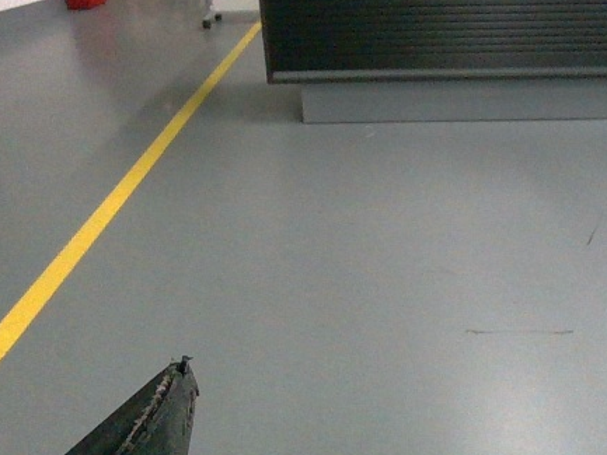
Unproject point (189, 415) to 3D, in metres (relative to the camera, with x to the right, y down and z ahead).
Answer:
(-0.020, 0.034, 0.102)

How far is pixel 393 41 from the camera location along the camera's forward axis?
1.672 meters

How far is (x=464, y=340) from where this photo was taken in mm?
942

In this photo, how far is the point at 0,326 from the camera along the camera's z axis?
1.071m

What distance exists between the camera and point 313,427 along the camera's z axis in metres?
0.819

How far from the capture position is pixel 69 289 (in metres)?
1.158

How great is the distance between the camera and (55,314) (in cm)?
109.4

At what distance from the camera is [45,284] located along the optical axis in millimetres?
1179

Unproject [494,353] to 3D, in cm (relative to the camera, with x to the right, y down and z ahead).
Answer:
(32.1, 21.2, 91.0)

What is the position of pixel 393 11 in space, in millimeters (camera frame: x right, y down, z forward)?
(264, -634, 1632)

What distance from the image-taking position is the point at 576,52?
1.627m

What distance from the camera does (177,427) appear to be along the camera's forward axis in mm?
94
